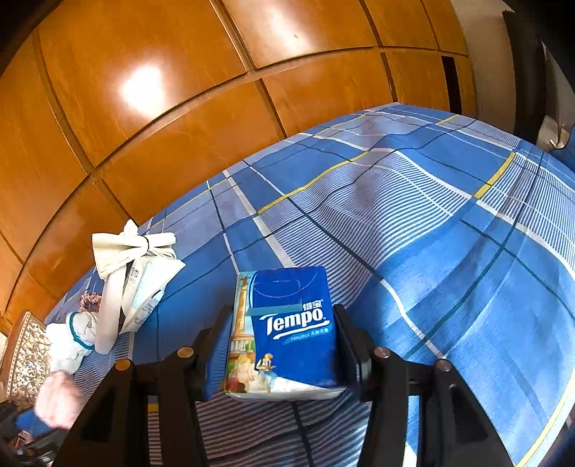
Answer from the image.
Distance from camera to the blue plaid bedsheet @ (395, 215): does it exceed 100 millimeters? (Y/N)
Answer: Y
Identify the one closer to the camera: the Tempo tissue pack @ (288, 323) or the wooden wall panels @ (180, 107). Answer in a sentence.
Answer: The nearer one is the Tempo tissue pack.
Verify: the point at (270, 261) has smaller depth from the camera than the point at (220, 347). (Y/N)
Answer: N
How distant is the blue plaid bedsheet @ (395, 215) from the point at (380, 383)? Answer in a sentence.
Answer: I'd say 125 millimeters.
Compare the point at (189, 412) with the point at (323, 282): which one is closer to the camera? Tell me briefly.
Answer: The point at (189, 412), it seems.
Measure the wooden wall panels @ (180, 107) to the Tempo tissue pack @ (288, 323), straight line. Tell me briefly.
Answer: approx 438 millimeters
